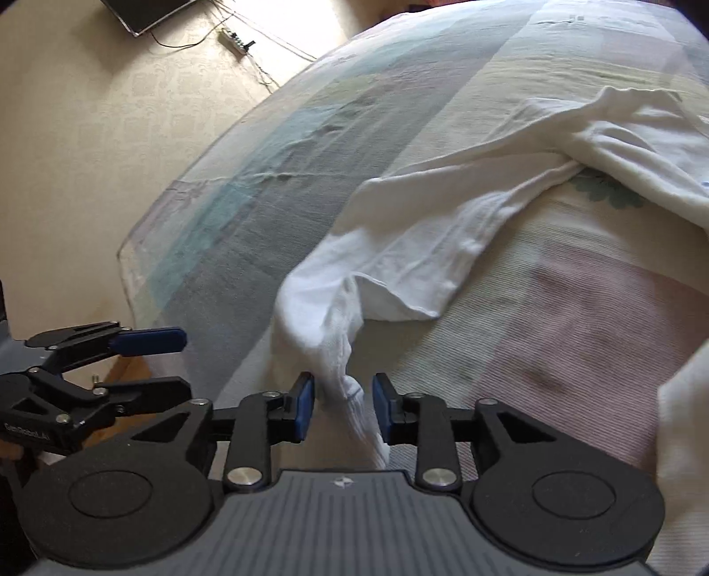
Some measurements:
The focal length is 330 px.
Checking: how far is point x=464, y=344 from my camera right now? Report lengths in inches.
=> 7.3 in from the camera.
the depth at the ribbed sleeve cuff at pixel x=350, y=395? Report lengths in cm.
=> The ribbed sleeve cuff at pixel x=350, y=395 sits about 13.5 cm away.
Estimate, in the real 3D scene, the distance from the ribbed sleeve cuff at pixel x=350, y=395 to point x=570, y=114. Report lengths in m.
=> They're about 0.284 m apart.
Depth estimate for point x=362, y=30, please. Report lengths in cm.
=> It's 174.5 cm away.
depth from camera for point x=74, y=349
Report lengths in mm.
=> It's 173 mm away.
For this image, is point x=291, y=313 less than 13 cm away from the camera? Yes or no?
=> no
